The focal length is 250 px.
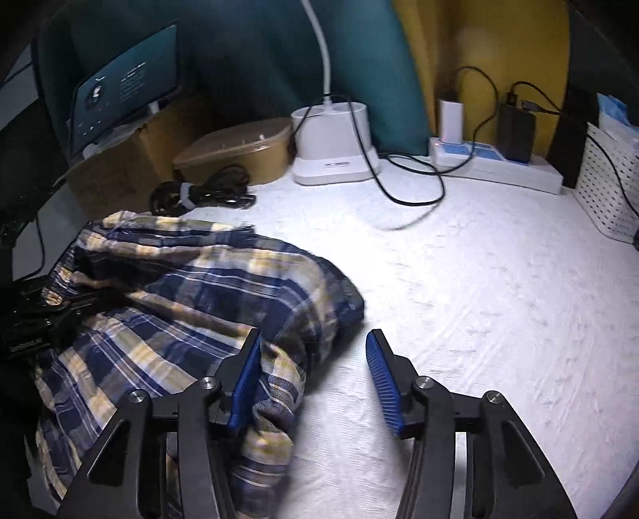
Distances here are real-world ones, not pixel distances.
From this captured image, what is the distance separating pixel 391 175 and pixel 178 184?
26.5 centimetres

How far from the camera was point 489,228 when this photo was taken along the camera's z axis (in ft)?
0.573

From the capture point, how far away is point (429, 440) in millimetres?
50

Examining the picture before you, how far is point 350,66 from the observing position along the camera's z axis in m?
0.197

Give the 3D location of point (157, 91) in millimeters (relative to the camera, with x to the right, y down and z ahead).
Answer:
(-225, -253, 214)

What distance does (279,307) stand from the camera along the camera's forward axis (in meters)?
0.108

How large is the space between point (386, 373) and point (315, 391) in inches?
1.88

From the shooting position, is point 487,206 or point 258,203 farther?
point 258,203

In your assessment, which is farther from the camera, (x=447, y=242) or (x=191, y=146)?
(x=191, y=146)

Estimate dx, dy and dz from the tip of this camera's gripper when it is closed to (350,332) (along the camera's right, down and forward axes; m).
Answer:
(0.017, -0.002, 0.010)

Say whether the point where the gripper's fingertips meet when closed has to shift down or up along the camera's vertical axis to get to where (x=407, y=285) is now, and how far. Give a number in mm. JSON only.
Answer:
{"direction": "up", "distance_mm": 28}

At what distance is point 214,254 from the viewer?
0.133 meters

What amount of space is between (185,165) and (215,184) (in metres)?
0.063

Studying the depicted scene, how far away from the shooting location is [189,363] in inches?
4.32

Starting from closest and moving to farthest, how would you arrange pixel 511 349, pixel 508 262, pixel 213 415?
pixel 213 415
pixel 511 349
pixel 508 262

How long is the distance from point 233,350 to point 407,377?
0.282ft

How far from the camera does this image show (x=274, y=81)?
0.829 ft

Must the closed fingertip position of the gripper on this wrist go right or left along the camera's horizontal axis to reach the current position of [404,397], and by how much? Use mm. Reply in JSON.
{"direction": "right", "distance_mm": 27}

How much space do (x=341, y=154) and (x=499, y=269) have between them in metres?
0.216

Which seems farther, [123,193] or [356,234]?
[123,193]

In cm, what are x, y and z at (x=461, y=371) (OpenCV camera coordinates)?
(7.8, 5.4, 11.0)

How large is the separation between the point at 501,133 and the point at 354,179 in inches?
8.09

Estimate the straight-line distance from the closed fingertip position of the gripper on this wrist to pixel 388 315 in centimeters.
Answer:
4.4

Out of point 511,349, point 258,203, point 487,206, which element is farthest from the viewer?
point 258,203

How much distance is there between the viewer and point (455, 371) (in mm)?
111

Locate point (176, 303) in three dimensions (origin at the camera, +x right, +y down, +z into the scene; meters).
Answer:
(-0.085, 0.019, 0.129)

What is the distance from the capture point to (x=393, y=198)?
0.696 ft
